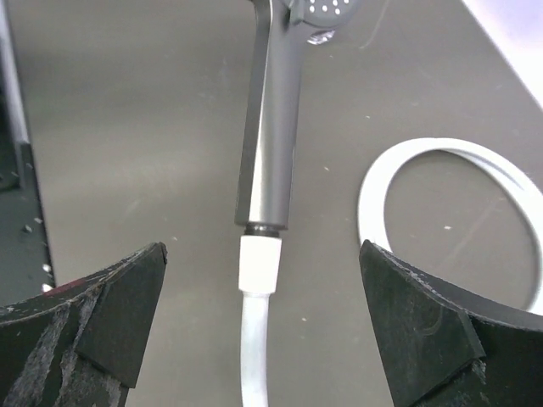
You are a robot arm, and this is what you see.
from the fingertips, is the white hose located at (515,182) under 20 in away
Yes
